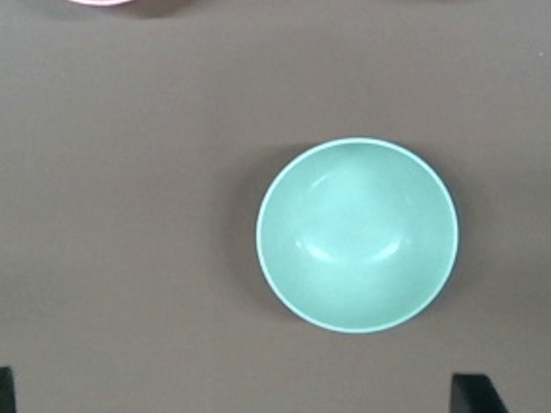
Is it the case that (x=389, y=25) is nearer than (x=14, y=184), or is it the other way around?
(x=389, y=25)

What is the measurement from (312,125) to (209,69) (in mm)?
85

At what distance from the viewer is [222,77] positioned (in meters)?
0.532

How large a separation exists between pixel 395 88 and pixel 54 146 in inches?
9.99

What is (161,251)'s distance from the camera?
56.5cm

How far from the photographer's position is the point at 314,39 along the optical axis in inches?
20.58

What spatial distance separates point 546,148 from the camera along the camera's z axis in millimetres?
535

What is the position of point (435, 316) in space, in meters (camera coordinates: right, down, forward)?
(0.121, 0.082, 0.571)

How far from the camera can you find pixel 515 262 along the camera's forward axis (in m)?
0.558

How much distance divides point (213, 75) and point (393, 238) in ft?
0.585

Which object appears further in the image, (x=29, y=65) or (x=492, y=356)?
(x=492, y=356)

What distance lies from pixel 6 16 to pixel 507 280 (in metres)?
0.418

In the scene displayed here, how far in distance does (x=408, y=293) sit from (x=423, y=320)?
0.050m

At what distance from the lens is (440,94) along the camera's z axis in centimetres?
52.9

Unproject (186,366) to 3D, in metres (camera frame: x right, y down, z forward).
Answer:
(-0.068, 0.121, 0.587)

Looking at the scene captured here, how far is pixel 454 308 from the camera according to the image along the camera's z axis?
0.569m

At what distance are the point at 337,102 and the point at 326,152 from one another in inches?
1.58

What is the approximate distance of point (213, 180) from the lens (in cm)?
55.1

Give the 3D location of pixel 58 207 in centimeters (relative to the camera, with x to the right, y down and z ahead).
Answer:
(-16.2, 0.0, 56.0)

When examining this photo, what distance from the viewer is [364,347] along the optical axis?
57.9 cm
